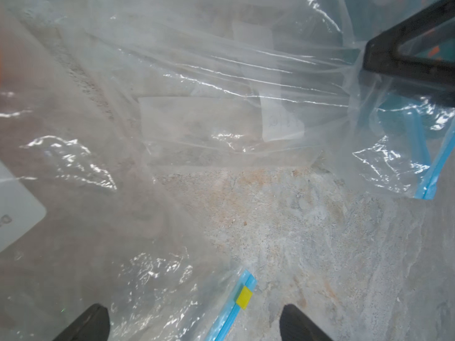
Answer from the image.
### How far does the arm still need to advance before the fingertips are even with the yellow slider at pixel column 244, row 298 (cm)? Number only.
5

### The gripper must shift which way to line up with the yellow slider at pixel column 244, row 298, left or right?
right

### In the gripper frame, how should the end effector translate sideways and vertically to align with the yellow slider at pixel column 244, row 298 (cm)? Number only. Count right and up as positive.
[4, -6]

